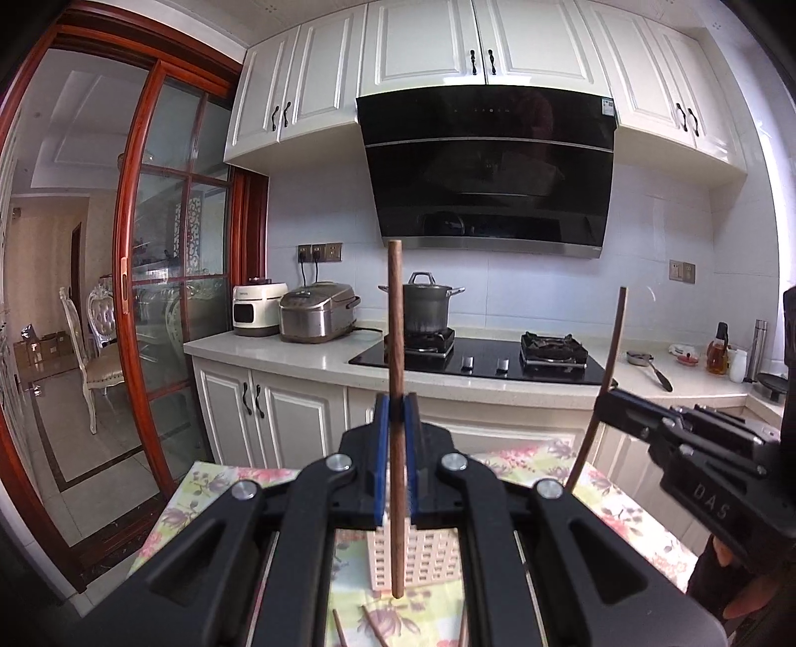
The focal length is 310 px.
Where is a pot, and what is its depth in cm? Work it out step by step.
Location: (424, 302)
Opposite edges: (413, 333), (435, 283)
Apparent span = √((435 - 413)² + (333 - 283)²) = 55 px
Physical span ≈ 17.5 cm
Distance = focal length · physical span / apparent span = 310 · 17.5 / 55 = 98.6 cm
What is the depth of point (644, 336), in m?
1.060
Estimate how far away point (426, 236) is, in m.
1.183
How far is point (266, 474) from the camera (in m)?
0.495
